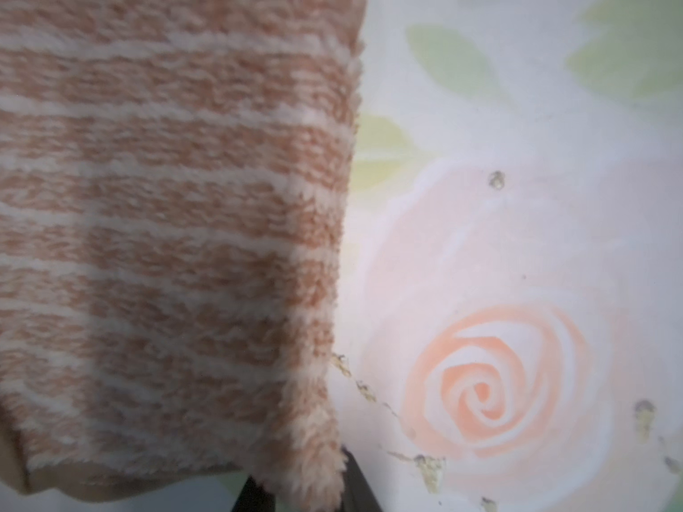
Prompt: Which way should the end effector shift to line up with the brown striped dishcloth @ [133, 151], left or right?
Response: For the brown striped dishcloth @ [133, 151], it's left.

